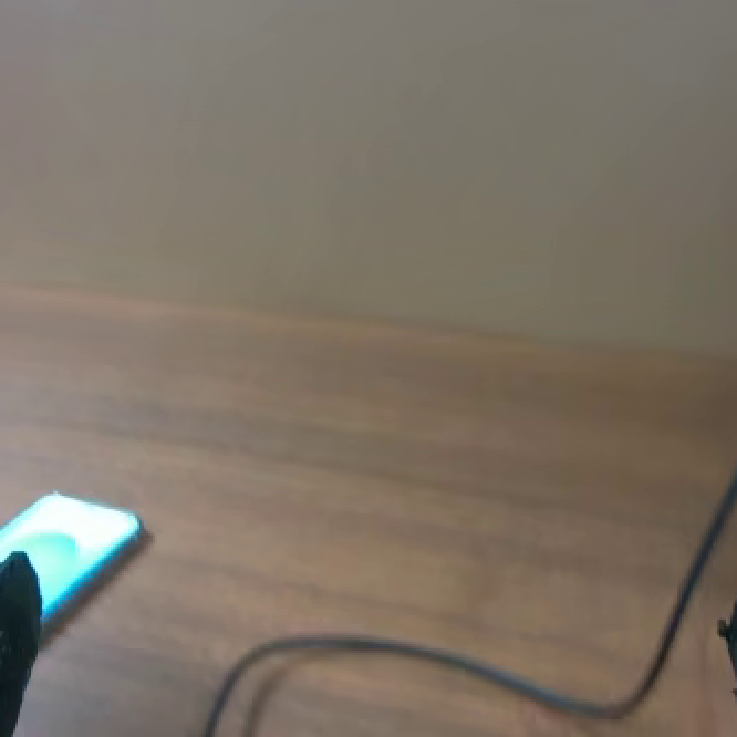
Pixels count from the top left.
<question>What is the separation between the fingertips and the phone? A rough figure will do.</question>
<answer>~34 cm.</answer>
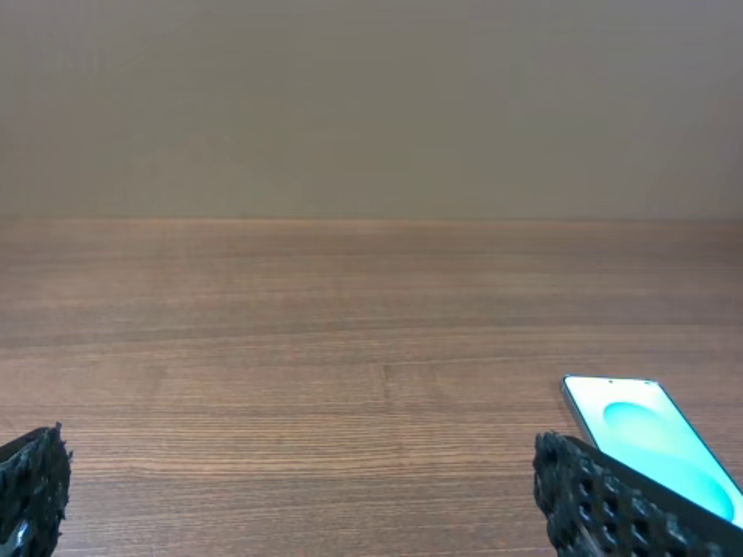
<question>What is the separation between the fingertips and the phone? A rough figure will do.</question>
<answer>~32 cm.</answer>
